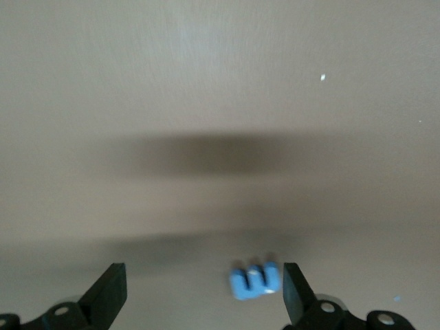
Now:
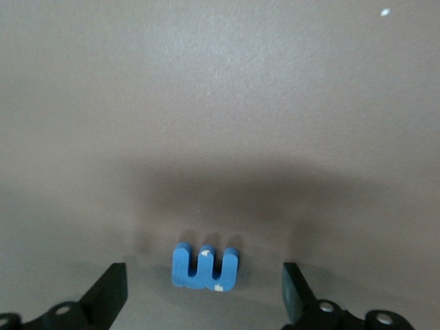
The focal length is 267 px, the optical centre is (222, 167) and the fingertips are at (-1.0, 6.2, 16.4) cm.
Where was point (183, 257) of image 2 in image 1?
[240, 280]
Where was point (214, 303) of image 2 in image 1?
[270, 301]
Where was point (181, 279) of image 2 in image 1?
[243, 294]
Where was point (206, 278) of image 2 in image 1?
[260, 288]
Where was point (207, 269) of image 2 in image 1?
[259, 282]
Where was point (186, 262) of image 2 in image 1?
[243, 283]
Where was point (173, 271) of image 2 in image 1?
[235, 290]
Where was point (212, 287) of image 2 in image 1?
[266, 292]
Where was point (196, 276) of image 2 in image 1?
[253, 289]
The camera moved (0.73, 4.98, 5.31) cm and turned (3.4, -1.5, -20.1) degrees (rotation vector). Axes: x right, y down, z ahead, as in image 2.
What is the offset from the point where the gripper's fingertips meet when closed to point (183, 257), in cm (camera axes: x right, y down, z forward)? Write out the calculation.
In image 1: (240, 280)
Lens distortion: small
With the camera's turn undone = (240, 280) rotated by (-3.4, 1.5, 20.1) degrees = (204, 299)
Shift in y = 299 - 257 = 42 px
Pixels from centre = 299 - 167 = 132 px
Depth = (focal length * move down - pixels from centre * move ahead) / shift = (267 * 4.98 - 132 * 5.31) / 42 = (1329.66 - 700.92) / 42 = 628.74 / 42 = 15.0 cm
Right of the camera = (x - centre x) * depth / focal length = (183 - 222) * 15.0 / 267 = -2.2 cm
Down from the camera = (y - centre y) * depth / focal length = (257 - 167) * 15.0 / 267 = 5.1 cm
From the fingertips = (right, down, depth) - fingertips = (-2.2, 5.1, 15.0) - (-1.0, 6.2, 16.4) = (-1.2, -1.1, -1.4) cm
Would closing now pinch that exact spot? maybe
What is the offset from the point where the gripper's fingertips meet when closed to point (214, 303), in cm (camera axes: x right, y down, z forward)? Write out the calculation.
In image 1: (270, 301)
Lens distortion: small
With the camera's turn undone = (270, 301) rotated by (-3.4, 1.5, 20.1) degrees = (225, 332)
Shift in y = 332 - 303 = 29 px
Pixels from centre = 332 - 167 = 165 px
Depth = (focal length * move down - pixels from centre * move ahead) / shift = (267 * 4.98 - 165 * 5.31) / 29 = (1329.66 - 876.15) / 29 = 453.51 / 29 = 15.6 cm
Right of the camera = (x - centre x) * depth / focal length = (214 - 222) * 15.6 / 267 = -0.5 cm
Down from the camera = (y - centre y) * depth / focal length = (303 - 167) * 15.6 / 267 = 7.9 cm
From the fingertips = (right, down, depth) - fingertips = (-0.5, 7.9, 15.6) - (-1.0, 6.2, 16.4) = (0.5, 1.7, -0.8) cm
Would closing now pinch that exact spot? maybe
